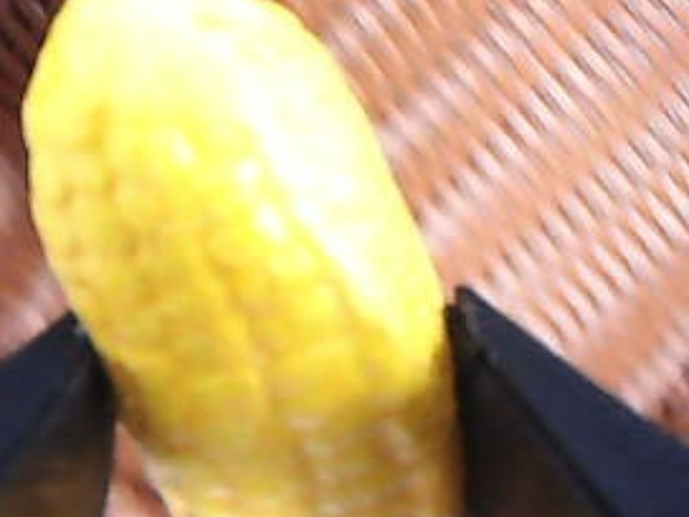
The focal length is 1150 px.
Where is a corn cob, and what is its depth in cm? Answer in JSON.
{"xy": [241, 325], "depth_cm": 12.6}
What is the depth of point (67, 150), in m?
0.124
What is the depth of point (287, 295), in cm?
12.5
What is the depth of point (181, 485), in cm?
14.0
